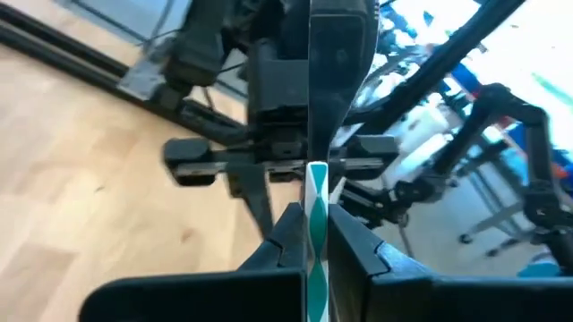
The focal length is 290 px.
### Calculate the distance from the thin flat strip at (315, 233) to pixel (99, 88). (Unit: metres)
roughly 0.546m

### From the camera, how far is the thin flat strip at (315, 233) in metres?
roughly 0.080m

### Tell me the distance from the viewpoint to pixel (99, 88). (Unit: metres)
roughly 0.490m

### Which is closest to the camera between pixel (372, 151) and pixel (85, 283)?
pixel (372, 151)

### how far away is pixel (551, 38) from the camera in this shot
(Unit: metres)
roughly 3.343m

